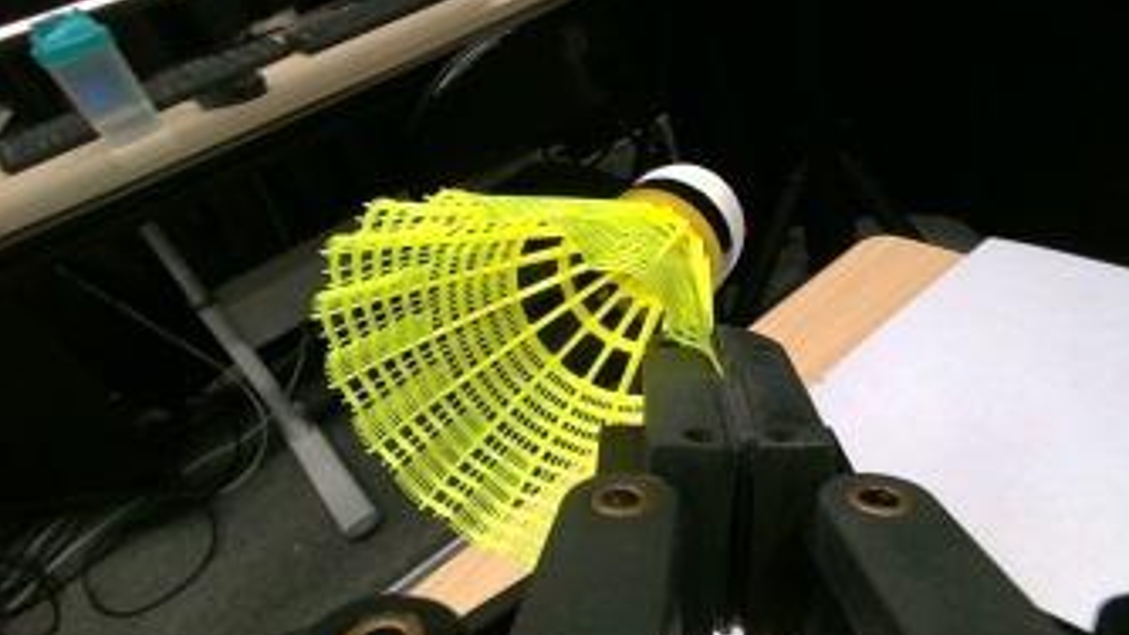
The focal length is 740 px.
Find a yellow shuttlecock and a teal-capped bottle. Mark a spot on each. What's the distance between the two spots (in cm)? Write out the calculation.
Yellow shuttlecock: pixel (501, 366), depth ≈ 15.6 cm
Teal-capped bottle: pixel (92, 79), depth ≈ 95.5 cm
Difference in the image plane ≈ 81.5 cm
Depth difference = 95.5 - 15.6 = 79.9 cm
Total distance = sqrt(difference in the image plane^2 + depth difference^2) = sqrt(81.5^2 + 79.9^2) = 114.1 cm
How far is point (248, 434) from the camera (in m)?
1.721
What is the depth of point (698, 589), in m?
0.086
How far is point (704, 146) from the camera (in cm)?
135.5
